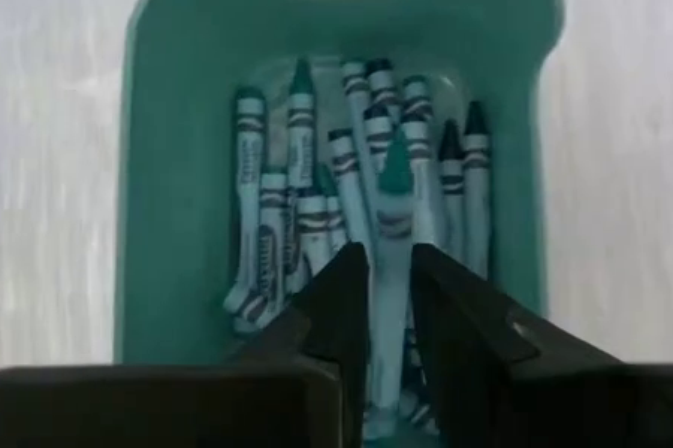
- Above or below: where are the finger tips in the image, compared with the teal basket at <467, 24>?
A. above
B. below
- B. below
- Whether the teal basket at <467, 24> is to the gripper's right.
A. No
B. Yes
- B. Yes
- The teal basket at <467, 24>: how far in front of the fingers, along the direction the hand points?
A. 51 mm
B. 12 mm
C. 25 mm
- A. 51 mm
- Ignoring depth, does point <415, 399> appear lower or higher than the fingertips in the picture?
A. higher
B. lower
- B. lower
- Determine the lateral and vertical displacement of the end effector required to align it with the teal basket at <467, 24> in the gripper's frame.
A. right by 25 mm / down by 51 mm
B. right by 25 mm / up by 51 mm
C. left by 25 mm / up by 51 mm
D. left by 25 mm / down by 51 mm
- B. right by 25 mm / up by 51 mm
